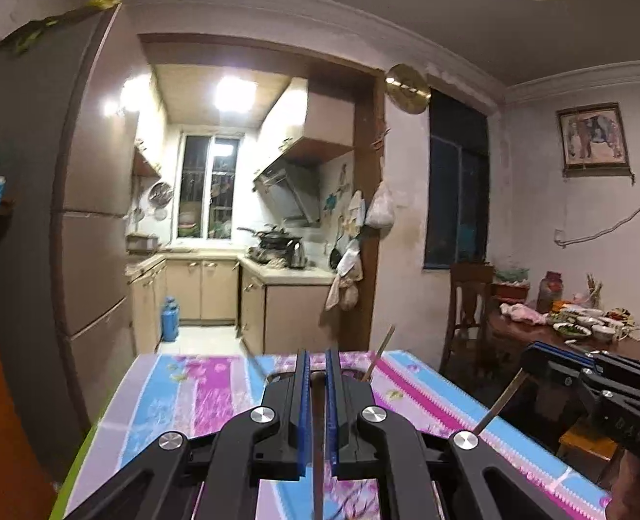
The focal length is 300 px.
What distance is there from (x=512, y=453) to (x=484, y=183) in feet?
7.563

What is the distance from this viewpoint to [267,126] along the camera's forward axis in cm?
281.9

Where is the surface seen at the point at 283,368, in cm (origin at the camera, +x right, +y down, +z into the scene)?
(-9.1, 26.7, 70.5)

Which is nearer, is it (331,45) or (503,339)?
(503,339)

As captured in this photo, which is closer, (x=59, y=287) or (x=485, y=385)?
(x=59, y=287)

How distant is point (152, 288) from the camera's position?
2054 millimetres

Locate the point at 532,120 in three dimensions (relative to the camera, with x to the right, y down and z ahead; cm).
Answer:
(177.2, -119.2, 184.2)

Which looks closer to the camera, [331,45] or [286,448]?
[286,448]

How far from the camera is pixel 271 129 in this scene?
260.3cm

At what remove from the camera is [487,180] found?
220.0cm

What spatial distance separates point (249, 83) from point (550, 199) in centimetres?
261.5

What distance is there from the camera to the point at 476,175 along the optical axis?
213.2 cm

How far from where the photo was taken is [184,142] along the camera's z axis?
3192 mm

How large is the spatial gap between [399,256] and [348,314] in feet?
1.611

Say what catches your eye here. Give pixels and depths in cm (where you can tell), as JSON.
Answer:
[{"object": "thin brown chopstick", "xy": [318, 491]}, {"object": "table", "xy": [200, 384], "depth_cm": 57.3}, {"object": "chair", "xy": [468, 311], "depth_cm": 196.6}, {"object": "round holder", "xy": [368, 374]}]

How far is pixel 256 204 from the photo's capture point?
355.4cm

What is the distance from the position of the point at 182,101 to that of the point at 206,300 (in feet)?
6.877

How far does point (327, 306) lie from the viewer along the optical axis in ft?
5.937
